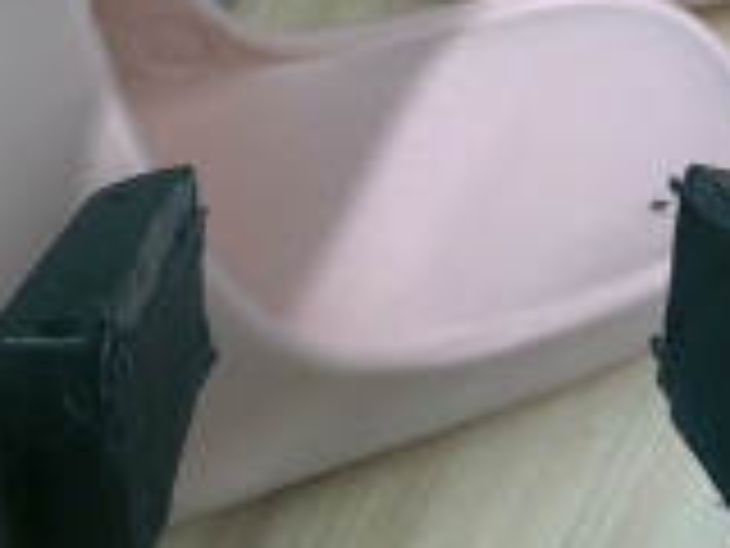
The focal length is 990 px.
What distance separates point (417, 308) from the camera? I'd estimate 20.8 cm.
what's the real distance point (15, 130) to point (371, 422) Roughly 8.7 cm.
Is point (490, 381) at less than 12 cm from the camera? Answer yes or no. no
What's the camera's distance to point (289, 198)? It's roughly 21.7 cm from the lens.
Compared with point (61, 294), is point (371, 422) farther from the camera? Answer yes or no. yes
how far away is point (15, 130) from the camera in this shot The depth is 16.3 cm.
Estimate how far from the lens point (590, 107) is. Around 22.7 cm.
